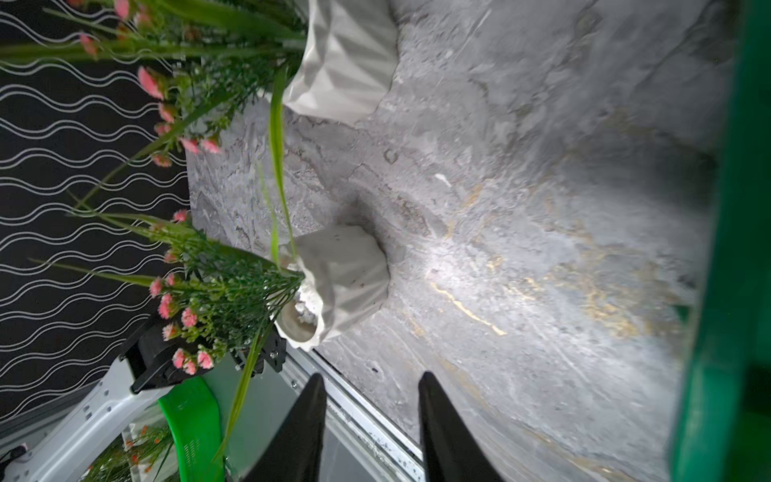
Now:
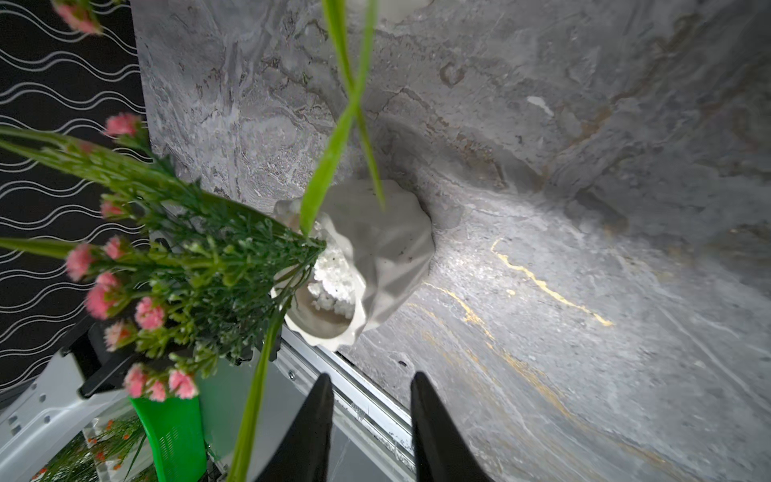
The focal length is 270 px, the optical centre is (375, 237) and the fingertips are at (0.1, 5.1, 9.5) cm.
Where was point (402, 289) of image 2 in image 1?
[357, 307]
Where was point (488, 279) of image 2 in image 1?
[426, 300]
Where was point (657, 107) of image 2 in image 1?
[506, 186]
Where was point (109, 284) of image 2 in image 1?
[169, 300]
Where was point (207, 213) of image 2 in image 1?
[223, 258]
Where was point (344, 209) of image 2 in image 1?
[314, 251]
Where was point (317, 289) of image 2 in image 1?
[301, 308]
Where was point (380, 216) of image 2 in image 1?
[341, 255]
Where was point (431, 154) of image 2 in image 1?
[383, 208]
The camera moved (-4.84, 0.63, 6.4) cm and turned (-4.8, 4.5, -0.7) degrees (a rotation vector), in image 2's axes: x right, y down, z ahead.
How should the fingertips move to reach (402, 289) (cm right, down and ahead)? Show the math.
Match in image 1: (357, 307)
Lens distortion: small
With the camera's turn undone = (357, 307) rotated by (4.8, -4.5, 0.7) degrees = (335, 283)
Shift in x = 335 - 402 = -67 px
Pixels from centre = 335 - 375 = -40 px
Depth = (focal length × move right - pixels from centre × move ahead) / shift = (270 × (-4.84) - (-40) × 6.4) / (-67) = (-1306.8 - (-256)) / (-67) = -1050.8 / (-67) = 15.7 cm
Right of the camera ≈ 1.6 cm
Down from the camera ≈ 2.8 cm
Offset = (right, down, depth) - fingertips = (1.6, 2.8, 15.7) - (0.1, 5.1, 9.5) = (1.5, -2.3, 6.2) cm
If I closed now, would that point be between the fingertips? no
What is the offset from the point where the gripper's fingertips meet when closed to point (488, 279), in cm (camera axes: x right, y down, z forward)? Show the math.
Match in image 1: (426, 300)
Lens distortion: small
With the camera's turn undone = (426, 300) rotated by (4.8, -4.5, 0.7) degrees = (403, 276)
Shift in x = 403 - 488 = -85 px
Pixels from centre = 403 - 375 = 28 px
Depth = (focal length × move right - pixels from centre × move ahead) / shift = (270 × (-4.84) - 28 × 6.4) / (-85) = (-1306.8 - 179.2) / (-85) = -1486 / (-85) = 17.5 cm
Right of the camera ≈ 7.4 cm
Down from the camera ≈ 2.5 cm
Offset = (right, down, depth) - fingertips = (7.4, 2.5, 17.5) - (0.1, 5.1, 9.5) = (7.3, -2.6, 8.0) cm
If I closed now, would that point be between the fingertips? no
